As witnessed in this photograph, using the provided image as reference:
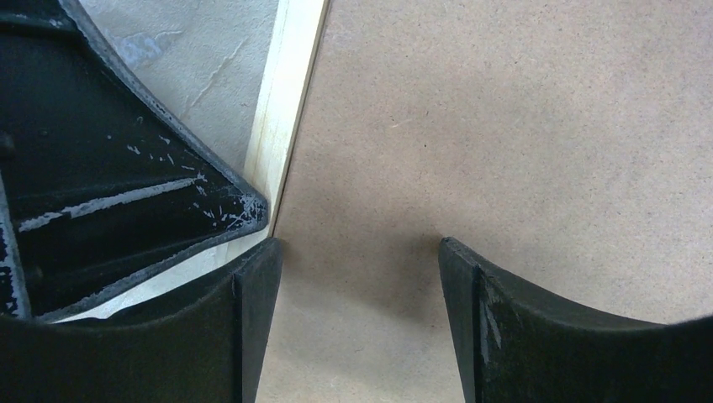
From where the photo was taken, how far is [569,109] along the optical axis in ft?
0.444

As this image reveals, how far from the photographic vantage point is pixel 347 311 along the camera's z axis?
0.164 metres

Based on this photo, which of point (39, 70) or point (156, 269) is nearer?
point (39, 70)

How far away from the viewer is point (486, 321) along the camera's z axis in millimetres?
94

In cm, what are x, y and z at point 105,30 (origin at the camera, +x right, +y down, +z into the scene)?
(-10.2, -7.0, 14.2)

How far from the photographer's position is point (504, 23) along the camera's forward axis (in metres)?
0.128

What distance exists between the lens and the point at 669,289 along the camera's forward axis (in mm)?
153

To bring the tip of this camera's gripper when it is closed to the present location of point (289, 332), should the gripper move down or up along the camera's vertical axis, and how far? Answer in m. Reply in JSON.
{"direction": "down", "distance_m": 0.043}

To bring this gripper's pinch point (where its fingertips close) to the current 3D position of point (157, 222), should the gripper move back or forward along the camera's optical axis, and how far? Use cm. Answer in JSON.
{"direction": "back", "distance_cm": 4.5}

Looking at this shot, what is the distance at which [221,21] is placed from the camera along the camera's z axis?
0.139 metres

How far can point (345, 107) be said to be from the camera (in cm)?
13.9

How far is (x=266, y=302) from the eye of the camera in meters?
0.129

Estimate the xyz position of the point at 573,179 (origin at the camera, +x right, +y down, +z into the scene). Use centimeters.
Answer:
(8.2, -1.1, 14.3)

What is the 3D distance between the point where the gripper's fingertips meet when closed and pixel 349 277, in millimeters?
19

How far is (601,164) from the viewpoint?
141mm

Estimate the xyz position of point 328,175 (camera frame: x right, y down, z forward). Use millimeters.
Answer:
(-14, -13, 147)

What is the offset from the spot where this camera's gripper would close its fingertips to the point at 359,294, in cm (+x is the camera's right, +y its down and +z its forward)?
(0.0, 2.3, 1.2)

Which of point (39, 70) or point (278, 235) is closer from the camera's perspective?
point (39, 70)

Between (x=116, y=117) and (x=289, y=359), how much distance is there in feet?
0.420

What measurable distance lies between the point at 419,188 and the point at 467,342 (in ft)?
0.201

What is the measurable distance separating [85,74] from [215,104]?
0.216 ft

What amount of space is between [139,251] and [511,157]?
0.430 ft

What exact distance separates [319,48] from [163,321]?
10.6cm

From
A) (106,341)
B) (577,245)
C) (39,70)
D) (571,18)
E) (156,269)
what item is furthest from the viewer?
(577,245)

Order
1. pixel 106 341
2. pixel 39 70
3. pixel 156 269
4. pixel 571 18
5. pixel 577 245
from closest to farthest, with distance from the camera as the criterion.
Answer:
pixel 106 341 → pixel 39 70 → pixel 156 269 → pixel 571 18 → pixel 577 245

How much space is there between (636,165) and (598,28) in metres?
0.054

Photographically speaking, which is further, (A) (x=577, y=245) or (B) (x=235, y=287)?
(A) (x=577, y=245)
